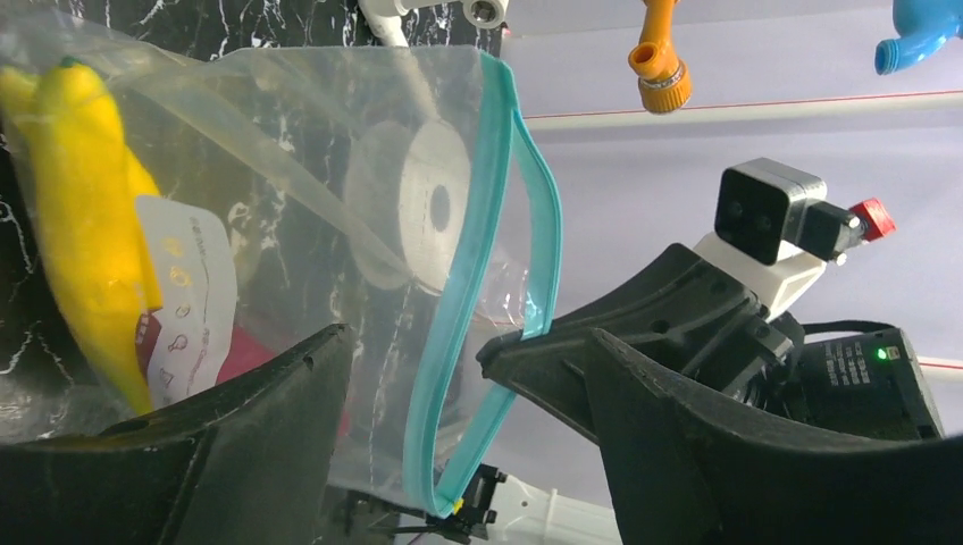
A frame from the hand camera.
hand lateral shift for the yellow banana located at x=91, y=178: left by 16.8 centimetres
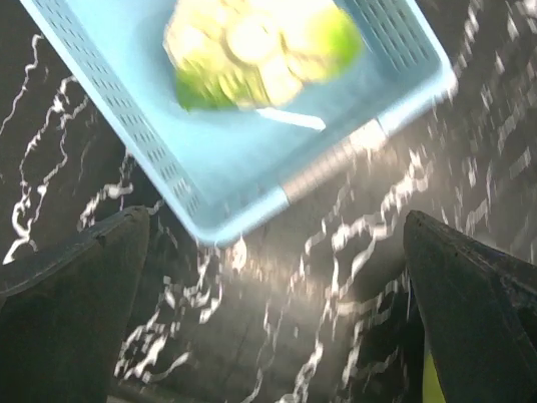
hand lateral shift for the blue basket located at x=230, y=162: left by 3.9 centimetres
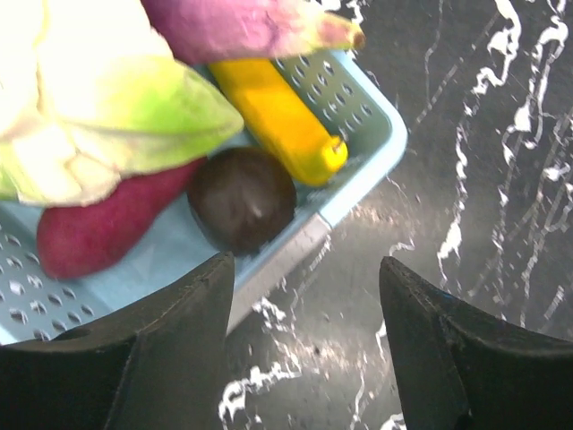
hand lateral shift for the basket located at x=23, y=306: left by 14.1 centimetres
